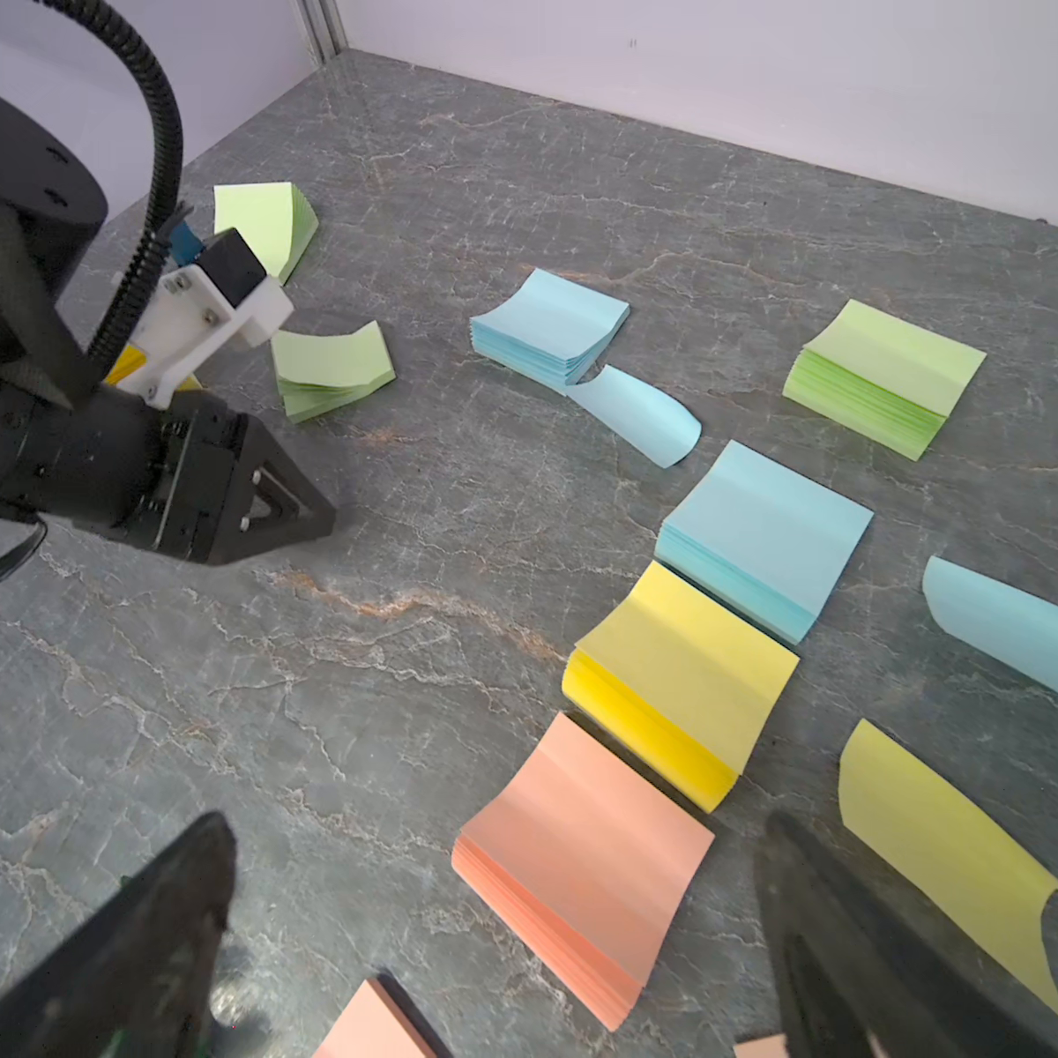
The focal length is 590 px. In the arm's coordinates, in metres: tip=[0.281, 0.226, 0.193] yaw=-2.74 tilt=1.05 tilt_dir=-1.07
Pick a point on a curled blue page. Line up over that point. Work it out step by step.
Curled blue page: pixel (1015, 626)
Where the gripper would land: (553, 896)
Error right in the image: about 0.208 m
Error up in the image: about 0.100 m
Image right, in the arm's axes = (cos(yaw), sin(yaw)) = (cos(-2.74), sin(-2.74)) = (-0.920, -0.391)
Image up, in the arm's axes = (-sin(yaw), cos(yaw)) = (0.391, -0.920)
Move = error right * image right + error up * image up = 0.208 * (-0.920, -0.391) + 0.100 * (0.391, -0.920) = (-0.152, -0.173) m
New position = tip + move = (0.281, 0.226) + (-0.152, -0.173) = (0.129, 0.053) m
Distance to move = sqrt((-0.152)^2 + (-0.173)^2) = 0.230 m
Lined up before the move (within 0.02 m)? 0.230 >= 0.02, so no
